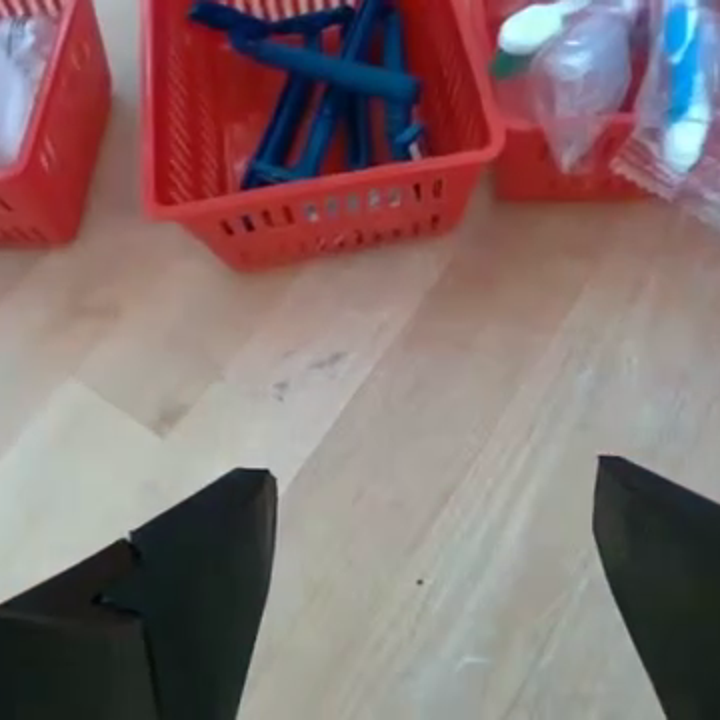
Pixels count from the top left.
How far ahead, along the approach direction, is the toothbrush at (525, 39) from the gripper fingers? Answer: 126 mm more.
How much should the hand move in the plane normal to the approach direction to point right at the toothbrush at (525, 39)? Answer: It's 36 mm right and 83 mm up.
